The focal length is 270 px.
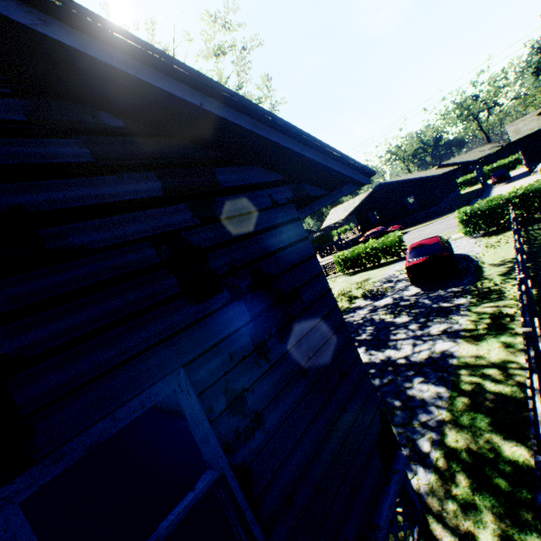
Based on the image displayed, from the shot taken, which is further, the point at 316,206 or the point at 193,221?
the point at 316,206

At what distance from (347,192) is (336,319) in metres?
1.87

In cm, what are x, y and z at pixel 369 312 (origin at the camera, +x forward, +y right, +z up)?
(1166, 428, -180)

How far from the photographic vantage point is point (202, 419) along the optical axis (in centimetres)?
189

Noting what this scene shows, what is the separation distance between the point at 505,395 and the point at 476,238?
44.7ft

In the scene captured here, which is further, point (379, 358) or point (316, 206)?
point (379, 358)

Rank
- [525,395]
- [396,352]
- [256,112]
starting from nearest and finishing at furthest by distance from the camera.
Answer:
1. [256,112]
2. [525,395]
3. [396,352]

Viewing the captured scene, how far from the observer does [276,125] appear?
248cm

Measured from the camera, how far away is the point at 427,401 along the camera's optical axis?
18.1 feet

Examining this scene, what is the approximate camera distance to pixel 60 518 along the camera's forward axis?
5309 millimetres

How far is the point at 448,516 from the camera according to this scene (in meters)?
3.51

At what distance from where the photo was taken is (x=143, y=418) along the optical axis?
840 cm

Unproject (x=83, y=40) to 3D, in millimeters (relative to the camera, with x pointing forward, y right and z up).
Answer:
(1489, -1031, 1264)

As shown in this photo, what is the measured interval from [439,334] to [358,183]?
20.2ft

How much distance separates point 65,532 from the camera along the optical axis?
4.86 meters

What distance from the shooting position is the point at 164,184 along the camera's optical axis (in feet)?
7.19

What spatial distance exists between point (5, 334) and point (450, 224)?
27951 mm

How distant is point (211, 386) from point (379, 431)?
97.0 inches

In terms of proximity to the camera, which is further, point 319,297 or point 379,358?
point 379,358

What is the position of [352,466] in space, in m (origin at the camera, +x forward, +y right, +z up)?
(2.82, 0.86, -2.04)

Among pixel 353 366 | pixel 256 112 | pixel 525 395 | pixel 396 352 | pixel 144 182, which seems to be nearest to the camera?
pixel 144 182

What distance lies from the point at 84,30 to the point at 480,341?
28.0 ft

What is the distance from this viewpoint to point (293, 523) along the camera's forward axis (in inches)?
85.6
